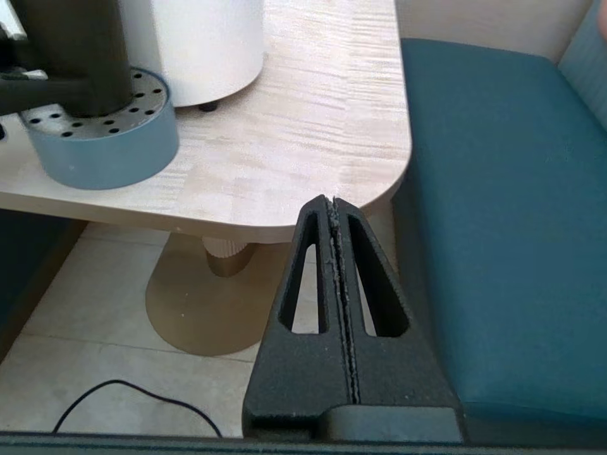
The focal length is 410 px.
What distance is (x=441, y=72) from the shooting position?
1.142 metres

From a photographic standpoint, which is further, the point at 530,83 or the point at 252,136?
the point at 530,83

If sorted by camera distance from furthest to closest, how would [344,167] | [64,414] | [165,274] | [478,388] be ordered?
[165,274] → [64,414] → [478,388] → [344,167]

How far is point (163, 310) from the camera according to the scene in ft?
3.266

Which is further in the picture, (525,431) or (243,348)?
(243,348)

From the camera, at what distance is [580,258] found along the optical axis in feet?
2.290

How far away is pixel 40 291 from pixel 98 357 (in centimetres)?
24.8

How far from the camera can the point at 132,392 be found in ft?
2.854

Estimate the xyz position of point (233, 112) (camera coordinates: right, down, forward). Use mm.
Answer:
(-73, -118, 419)

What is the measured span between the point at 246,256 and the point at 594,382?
2.523ft

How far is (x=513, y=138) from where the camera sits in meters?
0.933

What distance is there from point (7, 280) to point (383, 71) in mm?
893

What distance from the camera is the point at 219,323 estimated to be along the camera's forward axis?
976mm

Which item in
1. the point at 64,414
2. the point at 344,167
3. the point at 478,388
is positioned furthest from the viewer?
the point at 64,414

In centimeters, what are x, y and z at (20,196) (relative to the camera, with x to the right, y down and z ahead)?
(-22.7, -2.5, 31.7)

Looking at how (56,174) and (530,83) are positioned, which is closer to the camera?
(56,174)

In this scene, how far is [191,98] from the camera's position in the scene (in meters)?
0.400

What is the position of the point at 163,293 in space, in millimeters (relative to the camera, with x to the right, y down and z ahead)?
(-360, 169, 1029)

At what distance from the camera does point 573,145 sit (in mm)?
921

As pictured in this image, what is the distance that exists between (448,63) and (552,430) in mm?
970

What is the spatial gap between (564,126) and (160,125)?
0.983 metres

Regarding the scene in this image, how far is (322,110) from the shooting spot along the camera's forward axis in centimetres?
42.0

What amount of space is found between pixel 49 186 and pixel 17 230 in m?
0.715
